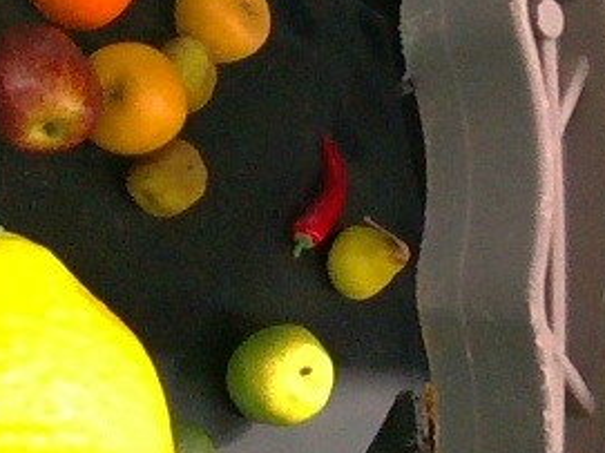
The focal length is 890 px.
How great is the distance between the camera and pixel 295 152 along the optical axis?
34.83 inches

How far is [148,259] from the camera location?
2.257 feet

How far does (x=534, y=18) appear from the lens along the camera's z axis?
0.06 m

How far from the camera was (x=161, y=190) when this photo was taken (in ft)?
2.23

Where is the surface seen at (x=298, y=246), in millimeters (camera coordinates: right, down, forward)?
(-2, 18, 827)

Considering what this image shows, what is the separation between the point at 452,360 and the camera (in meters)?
0.07

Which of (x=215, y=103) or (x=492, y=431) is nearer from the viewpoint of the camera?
(x=492, y=431)

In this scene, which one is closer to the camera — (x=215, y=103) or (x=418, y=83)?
(x=418, y=83)

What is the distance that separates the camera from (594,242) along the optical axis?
0.06 m

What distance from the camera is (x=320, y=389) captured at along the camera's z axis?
0.71 meters

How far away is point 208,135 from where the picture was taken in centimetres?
78.8

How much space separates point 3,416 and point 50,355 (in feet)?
0.04

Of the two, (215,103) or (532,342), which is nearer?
(532,342)

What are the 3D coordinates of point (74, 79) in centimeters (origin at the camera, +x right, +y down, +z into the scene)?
(-14.4, -9.5, 59.0)

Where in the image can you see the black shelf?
[338, 1]

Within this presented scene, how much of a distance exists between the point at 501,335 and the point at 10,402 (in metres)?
0.10
